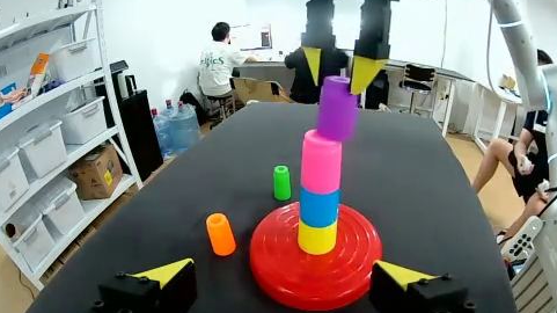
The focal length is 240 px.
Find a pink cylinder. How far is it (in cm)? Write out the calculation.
Pixel: (321, 152)
Endpoints: (301, 162), (341, 162)
Span in the image = 341 - 301 = 40 px
Real span: about 3.7 cm
Depth = focal length * real span / span in the image = 240 * 3.7 / 40 = 22.2 cm
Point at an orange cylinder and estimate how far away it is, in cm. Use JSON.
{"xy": [218, 226], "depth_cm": 28.9}
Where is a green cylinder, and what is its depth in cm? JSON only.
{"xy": [283, 181], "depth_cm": 39.4}
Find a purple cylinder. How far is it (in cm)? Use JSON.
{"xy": [336, 114], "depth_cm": 20.0}
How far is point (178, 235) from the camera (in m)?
0.341
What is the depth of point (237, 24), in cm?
267.9
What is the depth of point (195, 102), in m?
2.499
